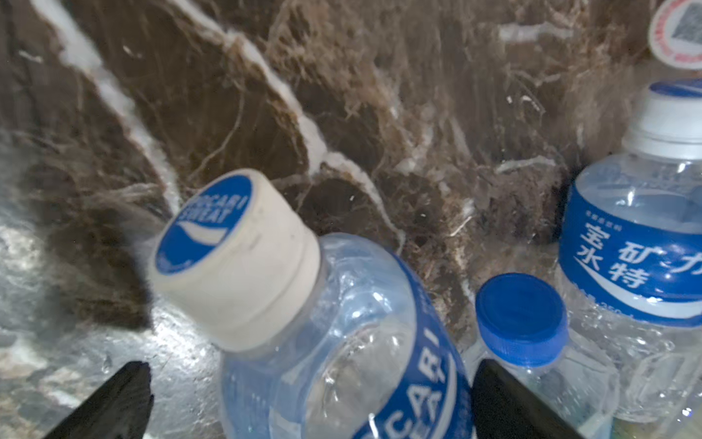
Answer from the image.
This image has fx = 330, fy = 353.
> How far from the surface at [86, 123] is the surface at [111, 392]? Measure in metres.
roughly 0.060 m
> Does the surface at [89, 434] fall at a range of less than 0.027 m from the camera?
no
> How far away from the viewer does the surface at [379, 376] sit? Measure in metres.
I'd say 0.073 m.
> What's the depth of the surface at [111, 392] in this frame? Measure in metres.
The surface at [111, 392] sits about 0.075 m away.
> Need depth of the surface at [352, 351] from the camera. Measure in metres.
I'd estimate 0.073 m.
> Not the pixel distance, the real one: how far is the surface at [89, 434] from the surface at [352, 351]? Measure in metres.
About 0.057 m.
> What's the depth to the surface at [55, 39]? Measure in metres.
About 0.062 m.
